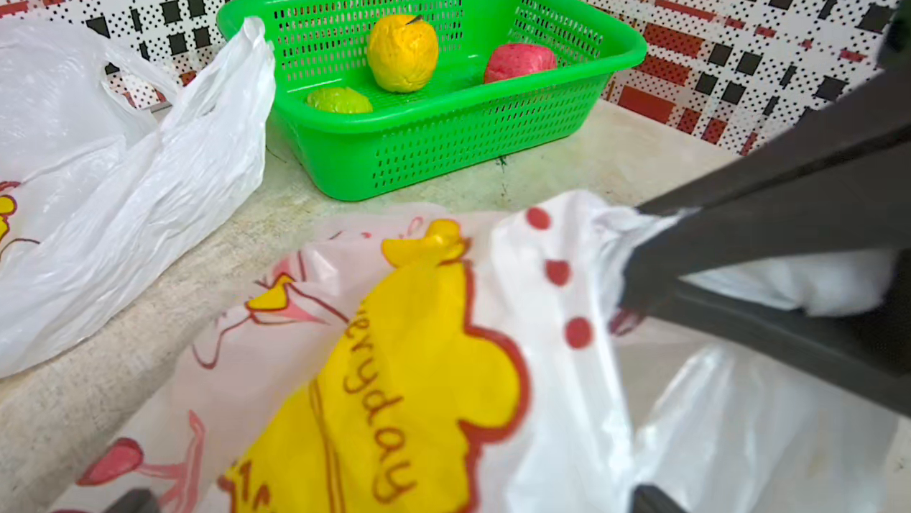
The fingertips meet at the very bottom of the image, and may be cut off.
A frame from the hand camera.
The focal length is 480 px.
The green basket at pixel (427, 132) lies ahead of the gripper tips, along the gripper axis, by 12.6 in.
Compared with the fingertips, the green basket at pixel (427, 132) sits off to the side by 1.3 in to the right.
